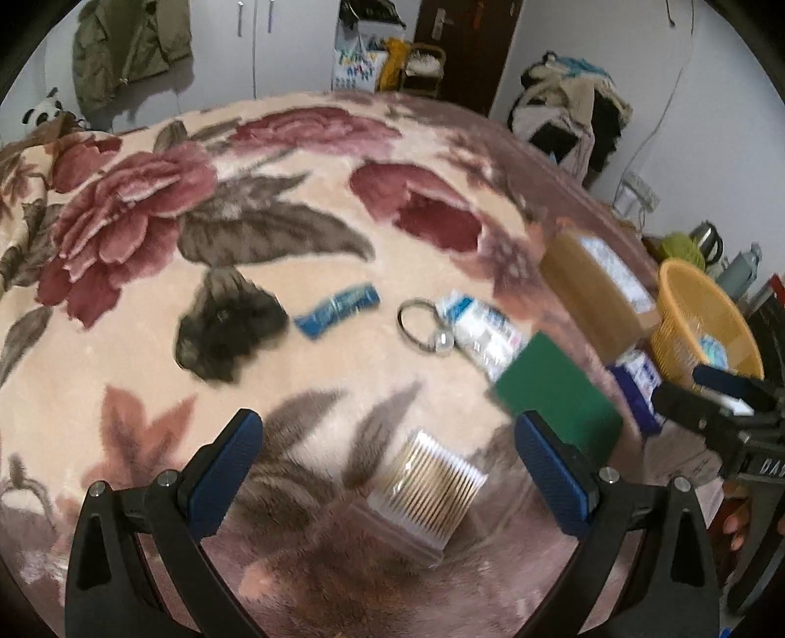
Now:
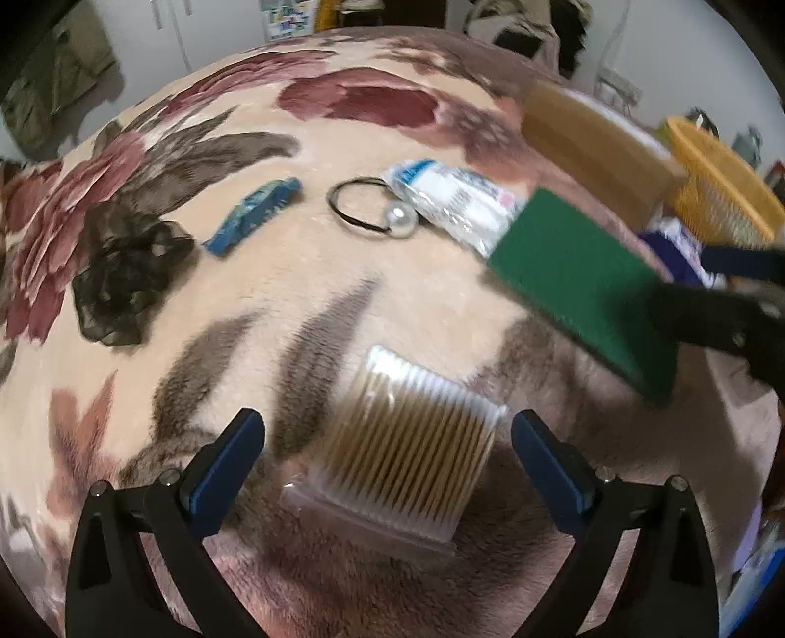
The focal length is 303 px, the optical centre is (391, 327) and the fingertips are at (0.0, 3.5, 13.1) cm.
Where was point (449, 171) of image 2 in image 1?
[481, 314]
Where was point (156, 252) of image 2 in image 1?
[265, 322]
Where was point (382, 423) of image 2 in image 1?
[416, 473]
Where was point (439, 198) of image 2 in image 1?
[471, 335]
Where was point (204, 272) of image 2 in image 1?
[295, 345]
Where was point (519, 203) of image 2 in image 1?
[522, 343]
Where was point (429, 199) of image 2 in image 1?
[465, 334]
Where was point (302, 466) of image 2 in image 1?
[362, 493]
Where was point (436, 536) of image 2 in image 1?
[436, 545]
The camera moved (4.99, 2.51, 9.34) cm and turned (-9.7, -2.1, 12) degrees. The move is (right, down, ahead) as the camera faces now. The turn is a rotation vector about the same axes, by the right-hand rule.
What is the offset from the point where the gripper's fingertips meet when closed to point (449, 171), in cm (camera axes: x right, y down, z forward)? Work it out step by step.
Match in image 1: (481, 314)
Lens distortion: too large to triangulate
Depth by eye: about 18.4 cm
Right of the camera: about 3.9 cm
Down from the camera: about -10.6 cm
From the fingertips = (right, down, depth) - fingertips = (3.9, -10.6, 18.4) - (0.0, 3.5, 13.1) = (3.9, -14.1, 5.3) cm
Would the fingertips close on that exact spot? no
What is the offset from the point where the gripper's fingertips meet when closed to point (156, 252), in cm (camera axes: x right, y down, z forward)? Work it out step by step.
Match in image 1: (265, 322)
Lens distortion: too large to triangulate
Depth by eye: about 15.1 cm
Right of the camera: about -15.5 cm
Down from the camera: about -5.0 cm
From the fingertips = (right, down, depth) - fingertips = (-15.5, -5.0, 15.1) - (0.0, 3.5, 13.1) = (-15.5, -8.5, 2.0) cm
Would the fingertips close on that exact spot? no
